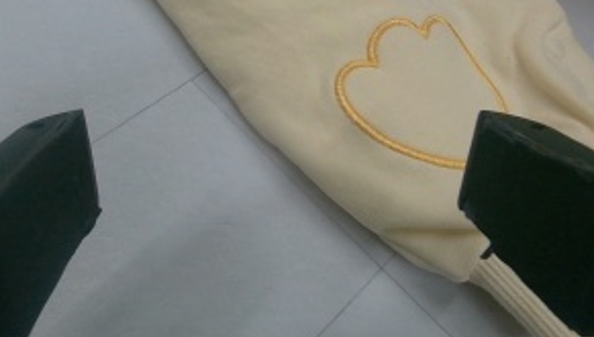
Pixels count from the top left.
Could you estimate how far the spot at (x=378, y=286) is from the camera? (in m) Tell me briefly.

The range from the camera to the spot at (x=378, y=286) is 0.138 meters.

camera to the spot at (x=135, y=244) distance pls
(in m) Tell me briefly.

The range from the camera to the spot at (x=135, y=244) is 0.128 meters.

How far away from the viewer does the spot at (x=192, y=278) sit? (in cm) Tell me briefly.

Relative to the camera, the spot at (x=192, y=278) sits at a depth of 12.7 centimeters.

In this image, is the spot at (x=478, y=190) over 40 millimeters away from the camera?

Yep.

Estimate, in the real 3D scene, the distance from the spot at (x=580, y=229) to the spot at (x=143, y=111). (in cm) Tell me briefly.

Taking depth into account, the spot at (x=580, y=229) and the spot at (x=143, y=111) are 12.7 centimeters apart.

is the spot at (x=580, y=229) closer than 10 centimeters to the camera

Yep.

